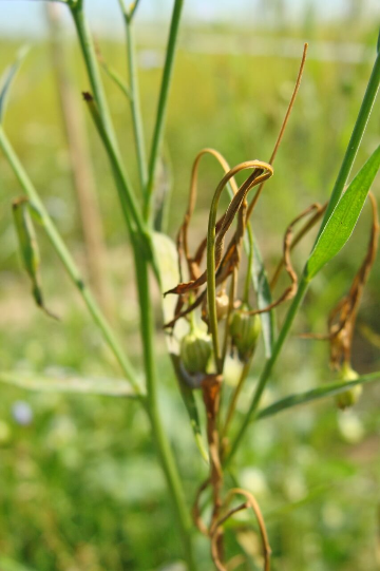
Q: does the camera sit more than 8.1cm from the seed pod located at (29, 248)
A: Yes.
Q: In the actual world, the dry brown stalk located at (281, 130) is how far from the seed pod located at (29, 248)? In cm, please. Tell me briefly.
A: 5.9cm or so.
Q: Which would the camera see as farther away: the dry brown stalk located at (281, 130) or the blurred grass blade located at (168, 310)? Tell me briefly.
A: It would be the blurred grass blade.
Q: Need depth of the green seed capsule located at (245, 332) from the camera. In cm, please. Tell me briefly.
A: Its depth is about 15.0cm.
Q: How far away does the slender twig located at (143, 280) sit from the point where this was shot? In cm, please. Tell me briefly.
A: I'd say 16.2cm.
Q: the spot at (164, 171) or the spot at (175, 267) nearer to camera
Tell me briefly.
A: The spot at (175, 267), I think.
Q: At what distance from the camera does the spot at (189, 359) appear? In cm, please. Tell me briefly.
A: It's 14.6cm away.
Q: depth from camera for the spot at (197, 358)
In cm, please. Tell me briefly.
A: About 14.6cm from the camera.
